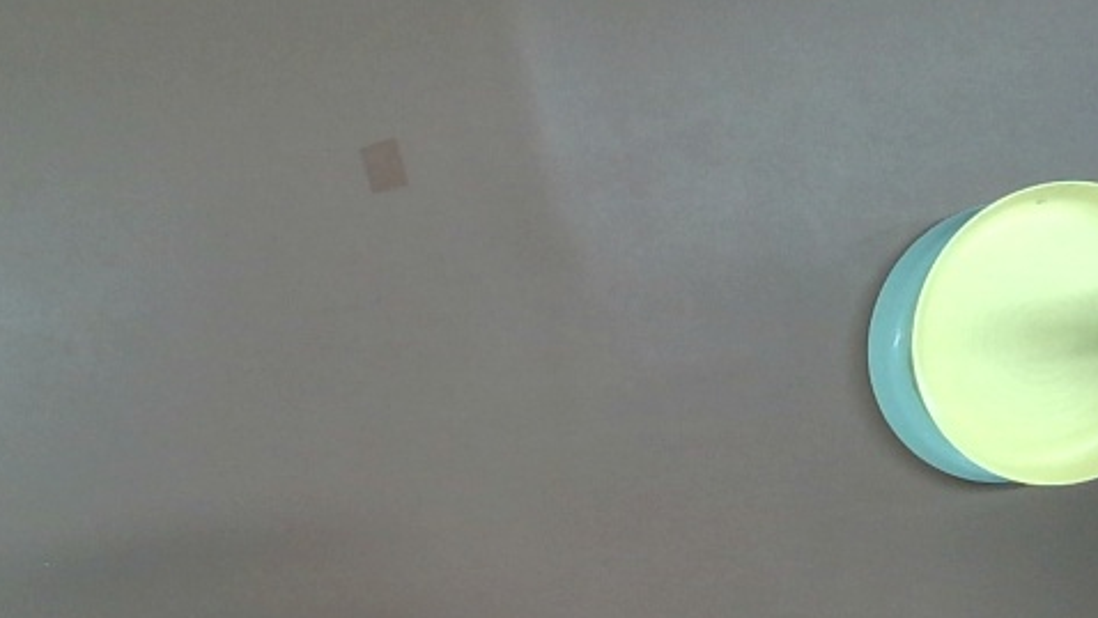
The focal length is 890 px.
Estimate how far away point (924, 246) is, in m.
0.554
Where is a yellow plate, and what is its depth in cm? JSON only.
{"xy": [1057, 304], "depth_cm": 55.3}
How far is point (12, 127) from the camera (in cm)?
55.7
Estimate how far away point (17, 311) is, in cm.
57.2
